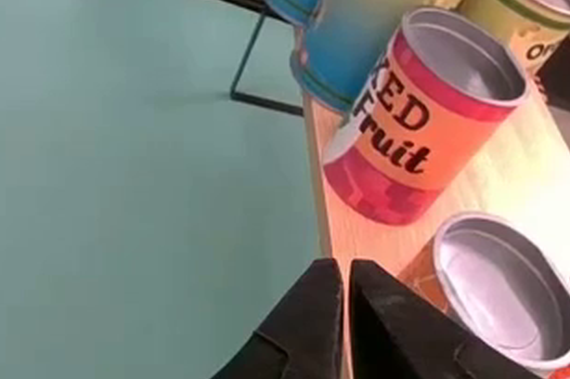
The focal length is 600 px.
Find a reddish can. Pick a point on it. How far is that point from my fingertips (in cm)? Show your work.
Where the fingertips would meet: pixel (357, 288), depth ≈ 10.9 cm
Reddish can: pixel (448, 82), depth ≈ 24.0 cm
Forward = object depth - fingertip depth = 24.0 - 10.9 = 13.1 cm
Right of the fingertips ≈ 4.9 cm
Down from the fingertips ≈ -6.0 cm
Distance = sqrt(forward^2 + right^2 + down^2) = sqrt(13.1^2 + 4.9^2 + (-6.0)^2) = 15.2 cm
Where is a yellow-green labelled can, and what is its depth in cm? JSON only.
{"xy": [528, 15], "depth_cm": 30.5}
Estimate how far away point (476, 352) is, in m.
0.071
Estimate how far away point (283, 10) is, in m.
0.382
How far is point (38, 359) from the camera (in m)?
0.333
